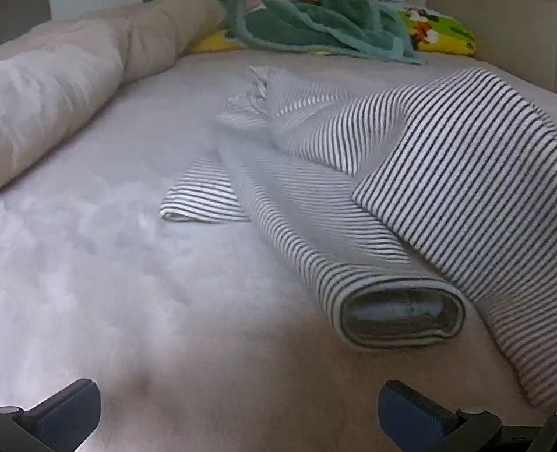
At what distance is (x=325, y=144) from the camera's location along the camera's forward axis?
286 millimetres

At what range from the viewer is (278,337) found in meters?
0.209

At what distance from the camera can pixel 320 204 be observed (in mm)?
252

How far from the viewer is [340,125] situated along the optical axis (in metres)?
0.272

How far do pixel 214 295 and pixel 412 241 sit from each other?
0.113 meters

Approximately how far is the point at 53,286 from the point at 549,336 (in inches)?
10.77

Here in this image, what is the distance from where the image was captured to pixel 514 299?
0.630 feet

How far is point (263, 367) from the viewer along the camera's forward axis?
19.3 centimetres

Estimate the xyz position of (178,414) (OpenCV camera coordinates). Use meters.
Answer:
(-0.042, 0.080, 0.169)

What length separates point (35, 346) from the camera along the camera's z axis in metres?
0.196

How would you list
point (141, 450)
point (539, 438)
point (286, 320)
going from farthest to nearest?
1. point (286, 320)
2. point (141, 450)
3. point (539, 438)

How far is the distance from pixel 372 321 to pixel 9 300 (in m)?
0.210

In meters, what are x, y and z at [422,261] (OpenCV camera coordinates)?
(0.079, 0.018, 0.230)

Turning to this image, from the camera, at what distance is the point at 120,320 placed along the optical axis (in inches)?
8.52

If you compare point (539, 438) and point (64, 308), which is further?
point (64, 308)

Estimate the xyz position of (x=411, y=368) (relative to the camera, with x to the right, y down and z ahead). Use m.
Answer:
(0.064, 0.065, 0.191)

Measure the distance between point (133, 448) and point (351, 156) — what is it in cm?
21.1

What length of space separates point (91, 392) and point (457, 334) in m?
0.169

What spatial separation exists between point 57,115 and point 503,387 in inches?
19.35

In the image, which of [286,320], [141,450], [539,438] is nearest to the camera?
[539,438]

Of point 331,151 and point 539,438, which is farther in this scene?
point 331,151

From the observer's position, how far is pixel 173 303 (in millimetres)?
228

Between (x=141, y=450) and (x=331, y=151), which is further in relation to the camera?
(x=331, y=151)
